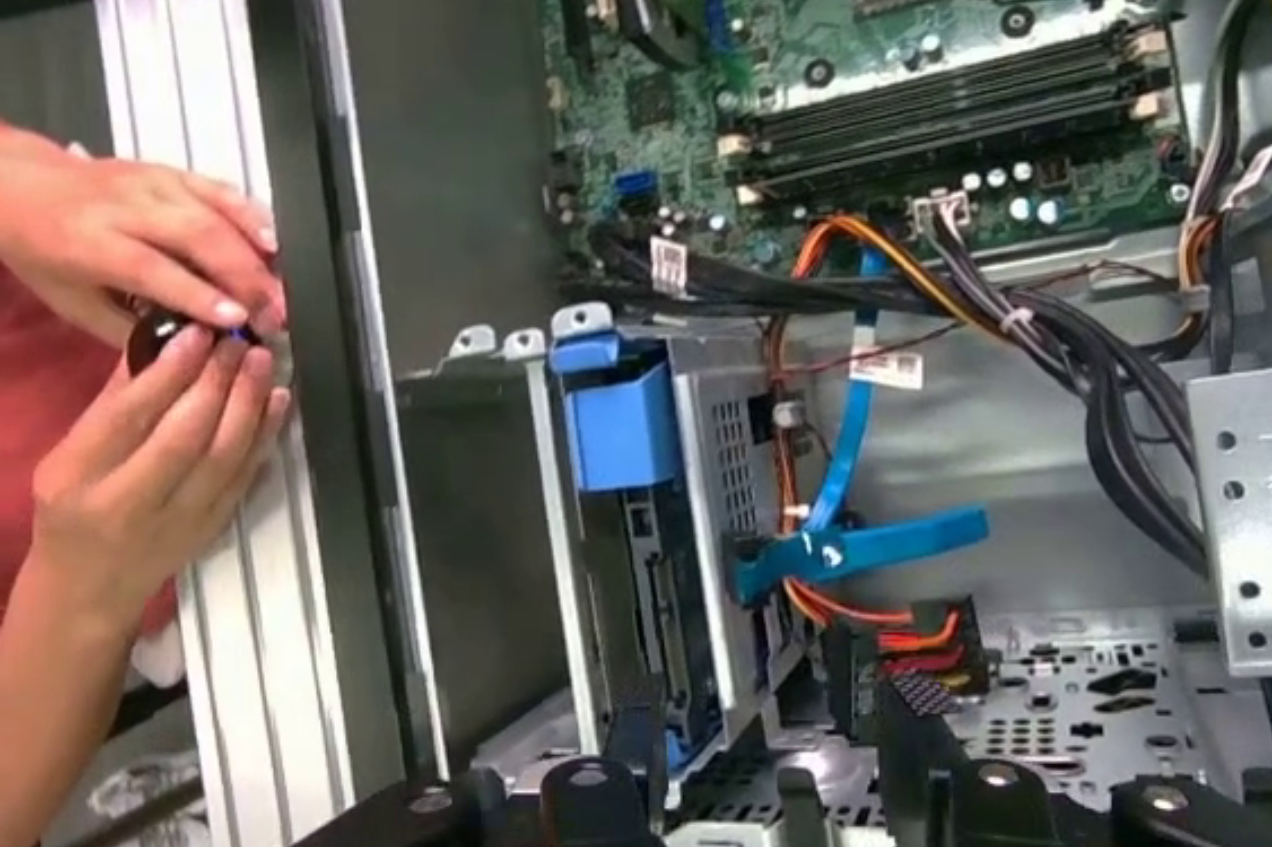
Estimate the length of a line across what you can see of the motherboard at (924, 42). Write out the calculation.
Actual size ≈ 24.9 cm
Opposite edges: (545, 42), (1169, 42)
Apparent size = 1169 − 545 = 624 px
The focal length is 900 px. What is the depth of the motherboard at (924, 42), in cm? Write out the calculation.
Distance from the camera = focal length × actual size / apparent size = 900 × 24.9 / 624 = 35.9 cm
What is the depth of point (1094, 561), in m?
0.339
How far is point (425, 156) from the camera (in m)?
0.287
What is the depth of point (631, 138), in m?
0.382
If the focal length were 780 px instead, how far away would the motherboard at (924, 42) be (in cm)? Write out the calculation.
Distance from the camera = focal length × actual size / apparent size = 780 × 24.9 / 624 = 31.1 cm
